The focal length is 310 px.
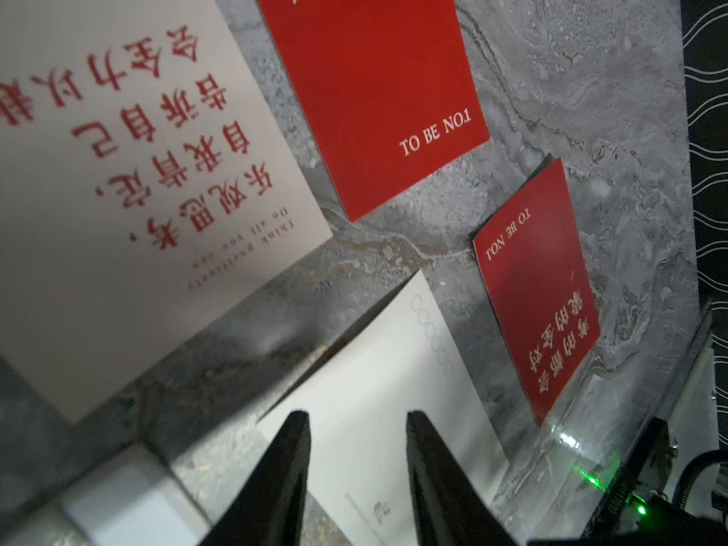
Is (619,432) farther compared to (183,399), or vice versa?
(619,432)

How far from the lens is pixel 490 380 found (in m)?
0.184

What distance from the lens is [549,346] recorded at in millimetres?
214

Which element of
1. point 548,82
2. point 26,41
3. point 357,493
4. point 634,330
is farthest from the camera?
point 634,330

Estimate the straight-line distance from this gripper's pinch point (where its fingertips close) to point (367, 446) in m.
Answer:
0.051

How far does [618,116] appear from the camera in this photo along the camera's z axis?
24.0cm

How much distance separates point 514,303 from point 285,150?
6.14 inches

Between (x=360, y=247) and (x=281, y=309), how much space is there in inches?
1.57

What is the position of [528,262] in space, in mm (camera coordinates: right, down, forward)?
(103, -6, 191)

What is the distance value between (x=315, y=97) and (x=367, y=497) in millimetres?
162

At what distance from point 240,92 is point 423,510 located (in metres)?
0.127

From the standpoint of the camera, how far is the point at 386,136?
0.130m

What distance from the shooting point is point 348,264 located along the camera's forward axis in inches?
5.00

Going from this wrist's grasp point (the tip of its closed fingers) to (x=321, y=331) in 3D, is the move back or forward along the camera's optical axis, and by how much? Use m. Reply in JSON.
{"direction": "forward", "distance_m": 0.026}

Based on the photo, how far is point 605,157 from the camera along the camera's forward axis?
0.770 ft

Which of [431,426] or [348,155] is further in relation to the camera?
[348,155]

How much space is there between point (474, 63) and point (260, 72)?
0.112m

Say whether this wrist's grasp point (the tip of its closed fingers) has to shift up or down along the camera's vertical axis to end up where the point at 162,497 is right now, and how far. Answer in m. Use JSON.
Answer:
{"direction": "down", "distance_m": 0.020}

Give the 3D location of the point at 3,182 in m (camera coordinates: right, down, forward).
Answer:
(-0.090, -0.021, 0.074)

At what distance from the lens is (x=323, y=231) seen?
0.388ft

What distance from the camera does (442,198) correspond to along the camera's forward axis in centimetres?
15.1

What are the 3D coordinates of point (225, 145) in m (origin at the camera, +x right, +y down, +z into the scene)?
(-0.046, -0.039, 0.098)

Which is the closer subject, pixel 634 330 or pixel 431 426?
pixel 431 426

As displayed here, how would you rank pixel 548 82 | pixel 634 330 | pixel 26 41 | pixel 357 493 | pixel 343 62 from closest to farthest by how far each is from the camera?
pixel 26 41
pixel 343 62
pixel 357 493
pixel 548 82
pixel 634 330

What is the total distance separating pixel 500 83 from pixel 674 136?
10.93 inches

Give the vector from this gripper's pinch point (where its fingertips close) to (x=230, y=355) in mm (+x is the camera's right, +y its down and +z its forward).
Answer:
(-45, -20, 9)

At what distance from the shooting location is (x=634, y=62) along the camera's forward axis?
0.814 ft
